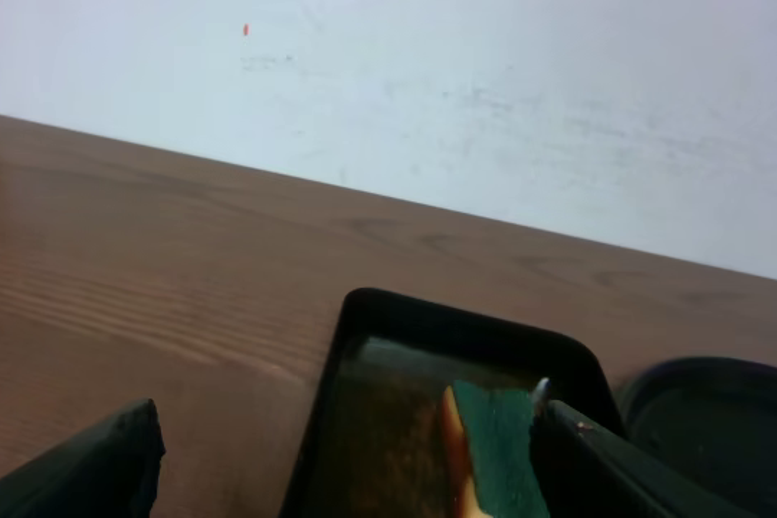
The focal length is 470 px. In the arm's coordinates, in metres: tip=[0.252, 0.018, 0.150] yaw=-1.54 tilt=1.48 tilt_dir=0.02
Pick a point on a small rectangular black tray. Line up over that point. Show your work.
Small rectangular black tray: pixel (412, 344)
Going straight down, the gripper lands: below the picture
Gap right in the picture ≈ 0.078 m
Gap up in the picture ≈ 0.209 m
Picture right, in the arm's axes = (cos(yaw), sin(yaw)) = (cos(-1.54), sin(-1.54)) = (0.031, -1.000)
Picture up, in the arm's axes = (-sin(yaw), cos(yaw)) = (1.000, 0.031)
Move = gap right × picture right + gap up × picture up = 0.078 × (0.031, -1.000) + 0.209 × (1.000, 0.031) = (0.211, -0.072) m
Target = tip + move = (0.252, 0.018) + (0.211, -0.072) = (0.463, -0.054) m
Length of the move = √(0.211² + (-0.072)²) = 0.223 m
Lined up already (within 0.02 m)? 0.223 ≥ 0.02, so no
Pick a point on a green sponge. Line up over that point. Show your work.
Green sponge: pixel (495, 410)
Going straight down, the gripper lands: below the picture
Gap right in the picture ≈ 0.116 m
Gap up in the picture ≈ 0.131 m
Picture right, in the arm's axes = (cos(yaw), sin(yaw)) = (cos(-1.54), sin(-1.54)) = (0.031, -1.000)
Picture up, in the arm's axes = (-sin(yaw), cos(yaw)) = (1.000, 0.031)
Move = gap right × picture right + gap up × picture up = 0.116 × (0.031, -1.000) + 0.131 × (1.000, 0.031) = (0.135, -0.112) m
Target = tip + move = (0.252, 0.018) + (0.135, -0.112) = (0.387, -0.094) m
Length of the move = √(0.135² + (-0.112)²) = 0.175 m
Lined up already (within 0.02 m)? 0.175 ≥ 0.02, so no
